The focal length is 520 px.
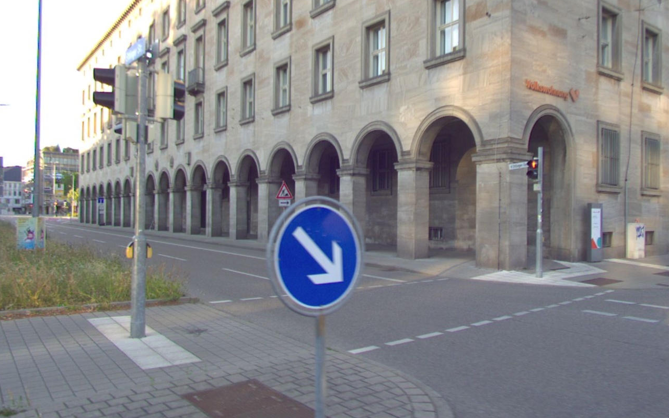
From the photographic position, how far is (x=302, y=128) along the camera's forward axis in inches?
958

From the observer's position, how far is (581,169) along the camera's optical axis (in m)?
17.3

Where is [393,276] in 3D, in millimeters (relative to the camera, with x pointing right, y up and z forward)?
(1627, -1799, 14332)

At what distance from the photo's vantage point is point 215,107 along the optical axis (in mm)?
32486

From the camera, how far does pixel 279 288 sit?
11047 mm

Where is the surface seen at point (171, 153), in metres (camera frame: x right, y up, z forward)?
(-12.22, 4.05, 39.30)

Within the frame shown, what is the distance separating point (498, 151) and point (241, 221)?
18244mm

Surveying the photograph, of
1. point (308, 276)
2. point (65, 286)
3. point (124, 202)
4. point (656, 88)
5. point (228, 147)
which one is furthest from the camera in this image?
point (124, 202)

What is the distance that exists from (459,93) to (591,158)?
5270 millimetres

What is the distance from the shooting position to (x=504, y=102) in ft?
50.0

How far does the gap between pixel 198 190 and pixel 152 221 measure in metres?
11.2

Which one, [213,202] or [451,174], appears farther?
[213,202]

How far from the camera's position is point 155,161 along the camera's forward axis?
4260 cm

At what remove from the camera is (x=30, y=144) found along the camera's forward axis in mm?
14785

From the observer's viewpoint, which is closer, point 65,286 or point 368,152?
point 65,286

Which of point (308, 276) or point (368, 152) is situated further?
point (368, 152)

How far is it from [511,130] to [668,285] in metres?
5.62

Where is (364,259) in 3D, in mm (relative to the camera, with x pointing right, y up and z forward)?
(1060, -1733, 18261)

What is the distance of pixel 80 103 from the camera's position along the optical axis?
68666 mm

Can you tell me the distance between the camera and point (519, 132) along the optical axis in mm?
15293

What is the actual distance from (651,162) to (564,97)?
6.28 meters

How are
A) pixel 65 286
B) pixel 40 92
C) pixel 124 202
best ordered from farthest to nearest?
pixel 124 202
pixel 40 92
pixel 65 286

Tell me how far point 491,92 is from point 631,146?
7523 millimetres
